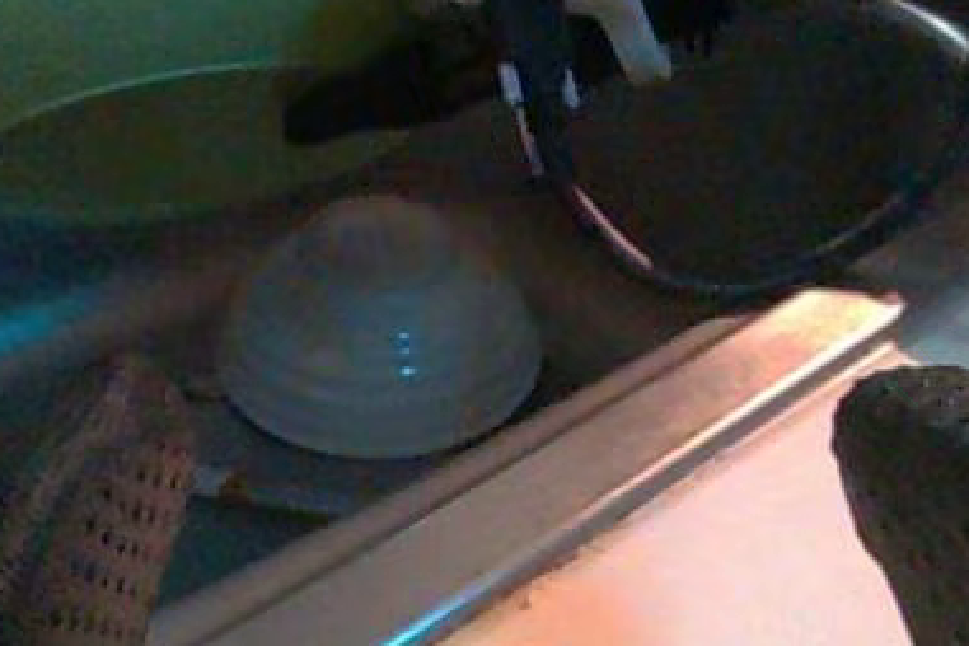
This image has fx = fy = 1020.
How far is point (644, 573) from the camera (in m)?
0.166
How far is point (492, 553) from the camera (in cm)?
16.6
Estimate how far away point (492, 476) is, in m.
0.179
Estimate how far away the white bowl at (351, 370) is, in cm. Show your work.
Actual size ≈ 12.2 cm
Endpoints: (283, 439), (472, 250)
Apparent size = √((472 − 283)² + (439 − 250)²) = 267 px
Depth = focal length × actual size ÷ apparent size = 1020 × 12.2 ÷ 267 = 46.6 cm
